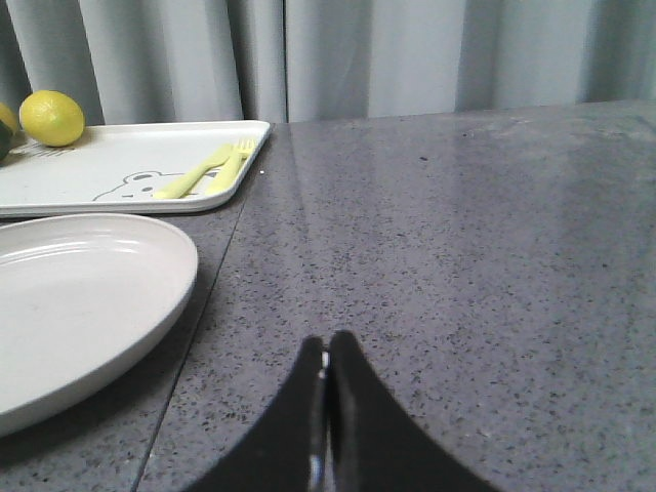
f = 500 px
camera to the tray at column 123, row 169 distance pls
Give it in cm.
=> 52.8 centimetres.
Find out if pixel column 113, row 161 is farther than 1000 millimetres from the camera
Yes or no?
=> No.
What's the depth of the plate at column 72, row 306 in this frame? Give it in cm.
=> 30.1 centimetres.
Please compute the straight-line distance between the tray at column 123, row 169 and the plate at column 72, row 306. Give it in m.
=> 0.259 metres.
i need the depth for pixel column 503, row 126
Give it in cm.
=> 61.5 centimetres.
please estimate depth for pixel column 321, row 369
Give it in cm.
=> 9.5 centimetres.
